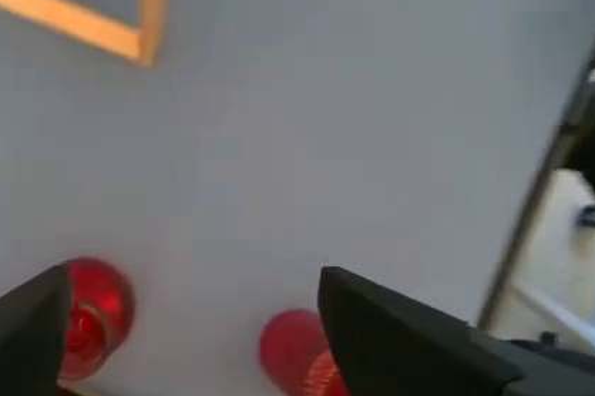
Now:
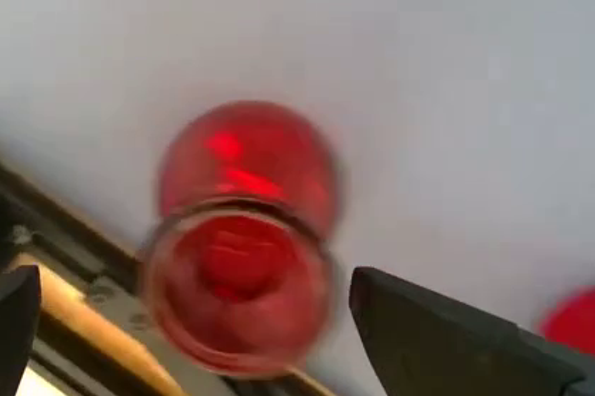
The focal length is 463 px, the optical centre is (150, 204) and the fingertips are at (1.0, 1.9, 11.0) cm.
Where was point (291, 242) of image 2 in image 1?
[100, 329]
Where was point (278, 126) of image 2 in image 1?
[99, 268]
